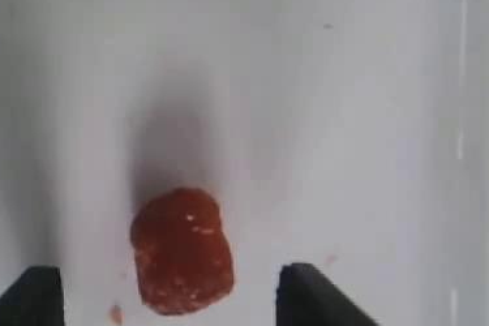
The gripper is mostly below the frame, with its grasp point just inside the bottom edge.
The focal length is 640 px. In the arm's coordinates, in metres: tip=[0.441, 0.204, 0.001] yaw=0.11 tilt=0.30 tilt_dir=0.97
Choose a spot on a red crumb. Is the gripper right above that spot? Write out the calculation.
Red crumb: pixel (116, 314)
Spot straight below the gripper: (171, 310)
Gap right in the picture ≈ -0.008 m
Gap up in the picture ≈ -0.008 m
Picture right, in the arm's axes = (cos(yaw), sin(yaw)) = (cos(0.11), sin(0.11)) = (0.994, 0.110)
Picture up, in the arm's axes = (-sin(yaw), cos(yaw)) = (-0.110, 0.994)
Move = gap right × picture right + gap up × picture up = -0.008 × (0.994, 0.110) + (-0.008) × (-0.110, 0.994) = (-0.007, -0.009) m
Goal = tip + move = (0.441, 0.204) + (-0.007, -0.009) = (0.434, 0.195) m
Length of the move = √((-0.007)² + (-0.009)²) = 0.011 m
Lined up (within 0.02 m)? 0.011 < 0.02, so yes
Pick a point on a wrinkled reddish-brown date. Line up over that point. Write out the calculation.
Wrinkled reddish-brown date: pixel (183, 251)
Spot straight below the gripper: (171, 310)
Gap right in the picture ≈ 0.002 m
Gap up in the picture ≈ 0.011 m
Picture right, in the arm's axes = (cos(yaw), sin(yaw)) = (cos(0.11), sin(0.11)) = (0.994, 0.110)
Picture up, in the arm's axes = (-sin(yaw), cos(yaw)) = (-0.110, 0.994)
Move = gap right × picture right + gap up × picture up = 0.002 × (0.994, 0.110) + 0.011 × (-0.110, 0.994) = (0.001, 0.011) m
Goal = tip + move = (0.441, 0.204) + (0.001, 0.011) = (0.442, 0.215) m
Length of the move = √(0.001² + 0.011²) = 0.011 m
Already lined up (within 0.02 m)? 0.011 < 0.02, so yes
